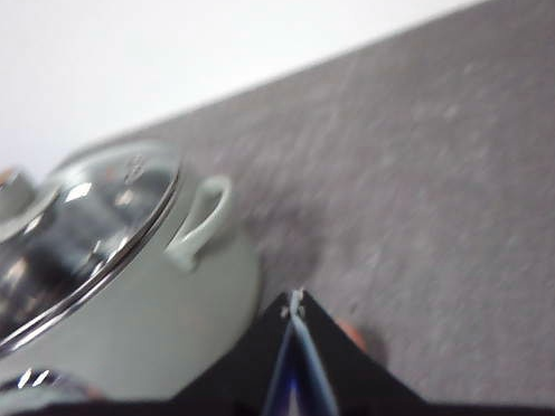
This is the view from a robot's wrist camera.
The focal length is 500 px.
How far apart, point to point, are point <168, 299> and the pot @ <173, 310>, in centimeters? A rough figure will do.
1 cm
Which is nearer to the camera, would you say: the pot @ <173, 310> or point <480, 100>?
The pot @ <173, 310>
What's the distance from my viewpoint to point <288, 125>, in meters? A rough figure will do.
0.68 m
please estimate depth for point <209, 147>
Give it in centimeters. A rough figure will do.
75 cm
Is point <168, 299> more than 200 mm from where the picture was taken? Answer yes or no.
Yes
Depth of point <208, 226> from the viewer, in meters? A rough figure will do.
0.32 m
